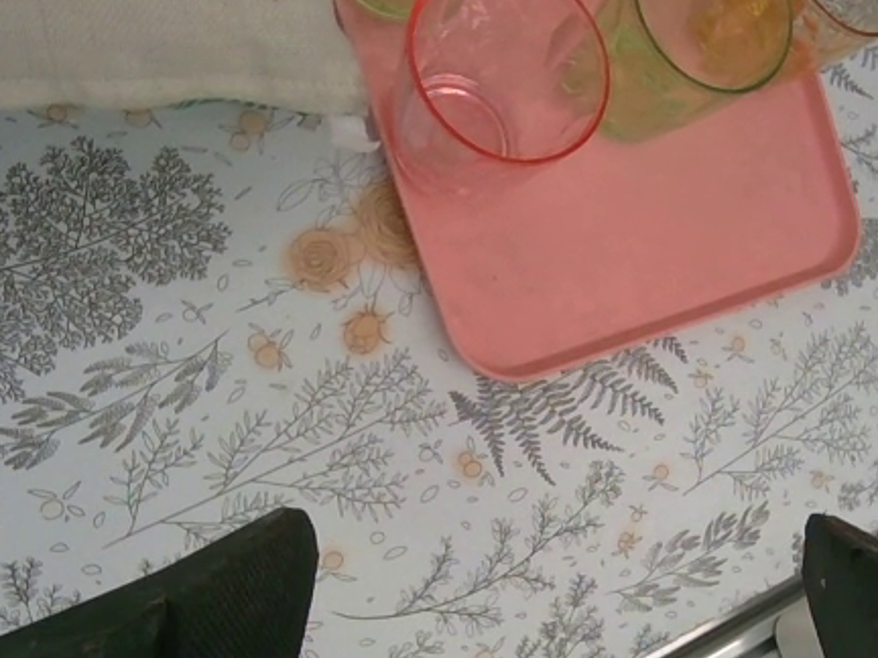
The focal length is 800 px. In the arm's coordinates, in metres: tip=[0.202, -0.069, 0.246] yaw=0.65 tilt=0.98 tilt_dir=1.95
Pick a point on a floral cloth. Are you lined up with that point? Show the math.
Floral cloth: pixel (175, 336)
Where the gripper would land, going straight down: (369, 497)
Gap right in the image ≈ -0.085 m
Gap up in the image ≈ 0.071 m
Image right, in the arm's axes = (cos(yaw), sin(yaw)) = (cos(0.65), sin(0.65)) = (0.796, 0.605)
Image up, in the arm's axes = (-sin(yaw), cos(yaw)) = (-0.605, 0.796)
Move = gap right * image right + gap up * image up = -0.085 * (0.796, 0.605) + 0.071 * (-0.605, 0.796) = (-0.111, 0.005) m
Target = tip + move = (0.202, -0.069) + (-0.111, 0.005) = (0.091, -0.064) m
Distance to move = sqrt((-0.111)^2 + 0.005^2) = 0.111 m
Lined up (within 0.02 m)? 0.111 >= 0.02, so no
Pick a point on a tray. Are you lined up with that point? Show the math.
Tray: pixel (626, 244)
Where the gripper would land, going straight down: (369, 497)
Gap right in the image ≈ 0.133 m
Gap up in the image ≈ 0.135 m
Image right, in the arm's axes = (cos(yaw), sin(yaw)) = (cos(0.65), sin(0.65)) = (0.796, 0.605)
Image up, in the arm's axes = (-sin(yaw), cos(yaw)) = (-0.605, 0.796)
Move = gap right * image right + gap up * image up = 0.133 * (0.796, 0.605) + 0.135 * (-0.605, 0.796) = (0.024, 0.188) m
Target = tip + move = (0.202, -0.069) + (0.024, 0.188) = (0.226, 0.119) m
Distance to move = sqrt(0.024^2 + 0.188^2) = 0.190 m
Lined up (within 0.02 m)? 0.190 >= 0.02, so no
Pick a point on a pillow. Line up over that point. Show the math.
Pillow: pixel (21, 21)
Where the gripper would land, going straight down: (369, 497)
Gap right in the image ≈ -0.124 m
Gap up in the image ≈ 0.149 m
Image right, in the arm's axes = (cos(yaw), sin(yaw)) = (cos(0.65), sin(0.65)) = (0.796, 0.605)
Image up, in the arm's axes = (-sin(yaw), cos(yaw)) = (-0.605, 0.796)
Move = gap right * image right + gap up * image up = -0.124 * (0.796, 0.605) + 0.149 * (-0.605, 0.796) = (-0.189, 0.044) m
Target = tip + move = (0.202, -0.069) + (-0.189, 0.044) = (0.013, -0.025) m
Distance to move = sqrt((-0.189)^2 + 0.044^2) = 0.194 m
Already lined up (within 0.02 m)? 0.194 >= 0.02, so no
